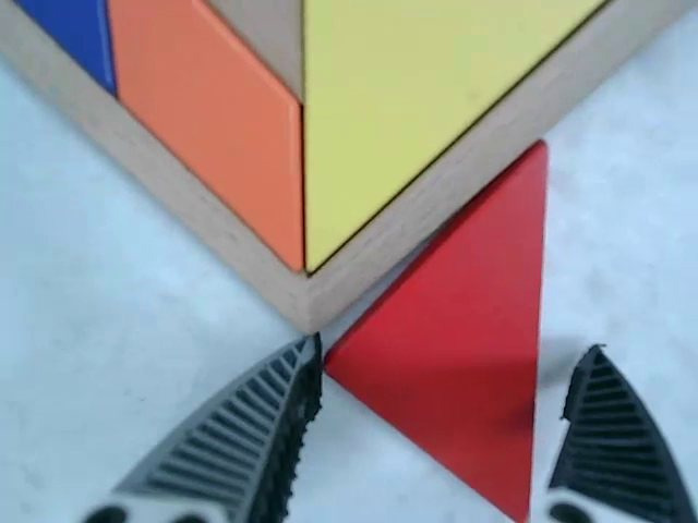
- distance from camera to the spot at pixel (180, 495) (millimeters): 78
- camera depth of the spot at pixel (402, 229) (millimeters): 107
- the spot at pixel (125, 274) camera distance (millimeters): 120
- the red triangle at (480, 293) camera range (millimeters): 111
